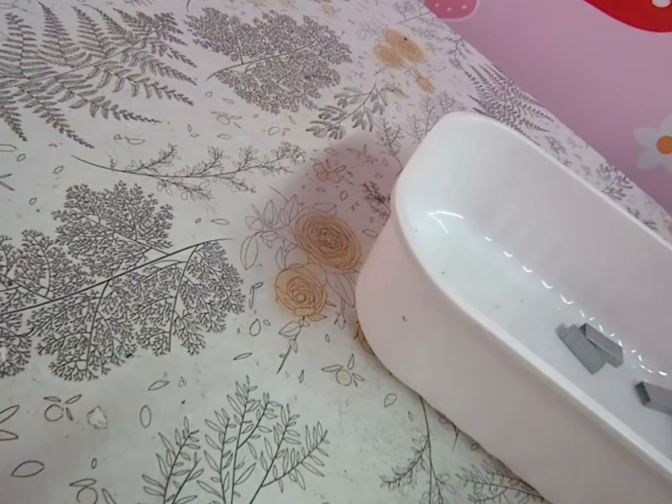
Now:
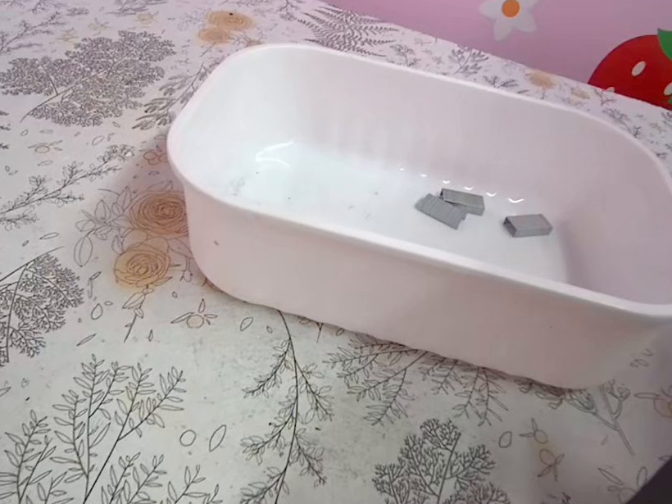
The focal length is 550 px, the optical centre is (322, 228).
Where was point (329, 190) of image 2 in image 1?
[479, 278]
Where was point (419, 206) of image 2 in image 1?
[560, 334]
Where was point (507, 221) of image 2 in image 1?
[641, 386]
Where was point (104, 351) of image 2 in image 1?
[258, 376]
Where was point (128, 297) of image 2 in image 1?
[285, 322]
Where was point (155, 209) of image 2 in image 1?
[318, 231]
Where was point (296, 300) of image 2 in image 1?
[450, 399]
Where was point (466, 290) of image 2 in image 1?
[649, 488]
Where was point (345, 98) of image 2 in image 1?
[526, 196]
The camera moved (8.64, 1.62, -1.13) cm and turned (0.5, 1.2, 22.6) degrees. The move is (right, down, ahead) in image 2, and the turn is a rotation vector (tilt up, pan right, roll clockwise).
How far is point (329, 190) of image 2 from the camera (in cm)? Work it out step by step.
Match in image 1: (479, 278)
Lens distortion: small
Without the rotation = (479, 278) rotated by (-0.5, -1.2, -22.6) degrees = (475, 221)
Disparity in x = 475 - 329 = 146 px
Pixels from centre = 475 - 322 = 153 px
Depth = (focal length · move right - pixels from centre · move ahead) / disparity = (550 · 8.64 - 153 · (-1.13)) / 146 = (4752 - (-172.89)) / 146 = 4924.89 / 146 = 33.7 cm
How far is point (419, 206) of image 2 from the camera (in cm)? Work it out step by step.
Match in image 1: (560, 334)
Lens distortion: small, but non-square pixels can throw off triangulation
Estimated depth ≈ 33.9 cm
